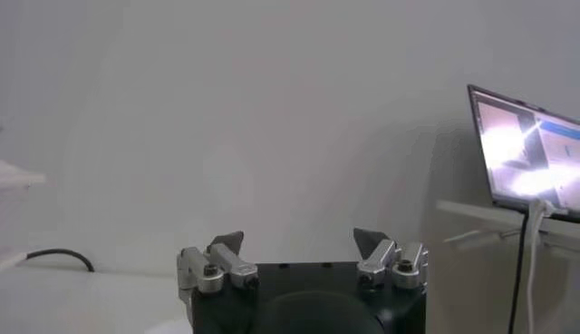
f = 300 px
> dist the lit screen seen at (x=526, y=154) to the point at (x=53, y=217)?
about 898 millimetres
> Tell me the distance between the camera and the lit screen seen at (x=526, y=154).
about 614 millimetres
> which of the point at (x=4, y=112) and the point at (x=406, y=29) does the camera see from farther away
the point at (x=406, y=29)
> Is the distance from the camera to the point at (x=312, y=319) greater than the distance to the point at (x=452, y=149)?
nope
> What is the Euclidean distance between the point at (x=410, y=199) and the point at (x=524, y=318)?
about 312 millimetres
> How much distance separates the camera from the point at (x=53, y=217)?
about 500 millimetres
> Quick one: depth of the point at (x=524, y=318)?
about 381 millimetres
